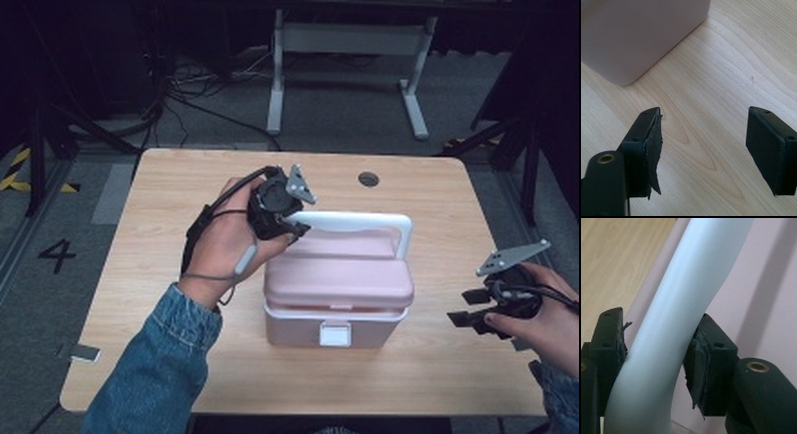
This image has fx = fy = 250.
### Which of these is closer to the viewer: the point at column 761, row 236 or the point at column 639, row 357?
point at column 639, row 357

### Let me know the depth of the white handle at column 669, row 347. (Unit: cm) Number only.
9.0

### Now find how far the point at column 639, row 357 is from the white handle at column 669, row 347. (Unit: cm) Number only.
1.1

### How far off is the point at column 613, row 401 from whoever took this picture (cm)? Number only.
8.2

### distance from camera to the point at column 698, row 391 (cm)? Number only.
9.3

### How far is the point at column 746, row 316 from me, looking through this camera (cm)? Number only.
21.8

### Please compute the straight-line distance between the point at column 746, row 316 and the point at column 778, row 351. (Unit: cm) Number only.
3.6

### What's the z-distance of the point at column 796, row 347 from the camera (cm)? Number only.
20.9

